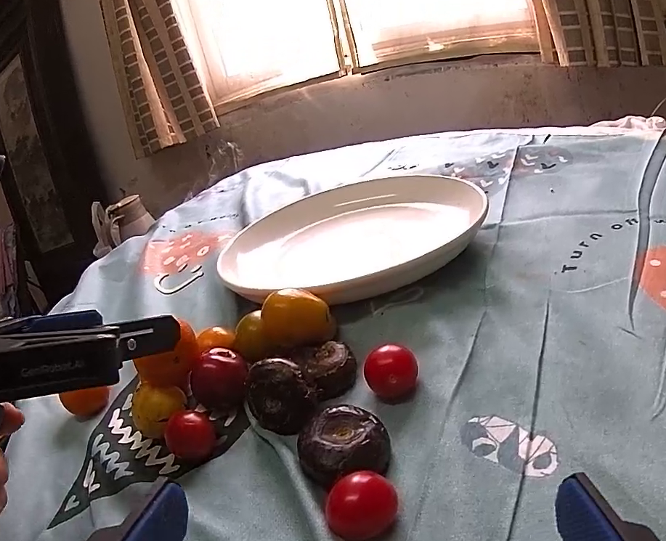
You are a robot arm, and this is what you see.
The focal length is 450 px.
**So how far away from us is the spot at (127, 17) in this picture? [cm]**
That's 114.0cm.

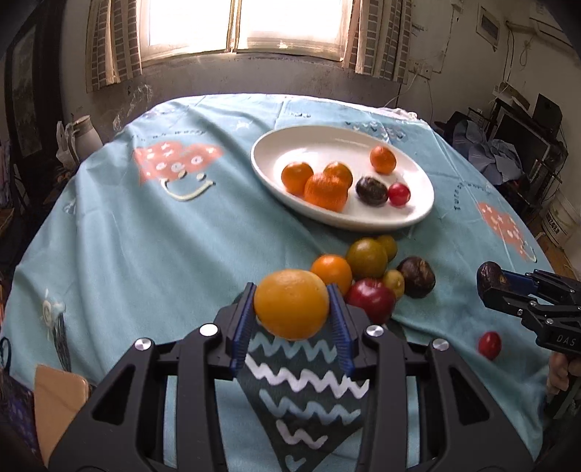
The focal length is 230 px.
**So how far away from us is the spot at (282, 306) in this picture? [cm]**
That's 9.7cm.

